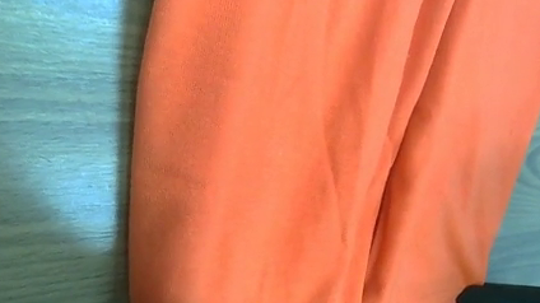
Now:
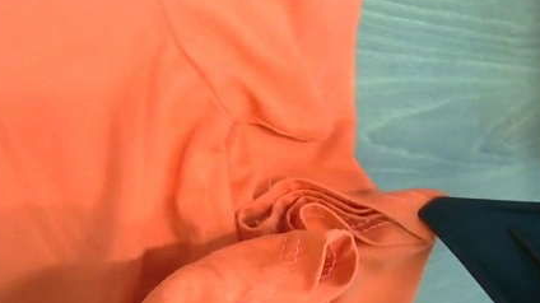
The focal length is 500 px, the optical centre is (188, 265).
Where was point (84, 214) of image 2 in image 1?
out of view
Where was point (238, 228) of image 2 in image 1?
out of view
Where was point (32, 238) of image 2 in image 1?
out of view
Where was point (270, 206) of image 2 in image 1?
out of view
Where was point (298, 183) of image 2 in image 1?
out of view
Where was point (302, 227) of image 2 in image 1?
out of view
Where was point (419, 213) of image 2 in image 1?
moved
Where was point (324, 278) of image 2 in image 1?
out of view
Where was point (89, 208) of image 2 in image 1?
out of view
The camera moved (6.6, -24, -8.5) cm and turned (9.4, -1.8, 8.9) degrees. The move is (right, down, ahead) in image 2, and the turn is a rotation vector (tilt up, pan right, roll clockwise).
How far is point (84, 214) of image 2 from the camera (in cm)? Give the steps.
Same point in image 1: out of view, so can't triangulate
Depth by eye ≈ 18.9 cm
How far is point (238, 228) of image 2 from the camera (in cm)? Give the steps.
Same point in image 1: out of view, so can't triangulate
Depth by eye ≈ 22.2 cm
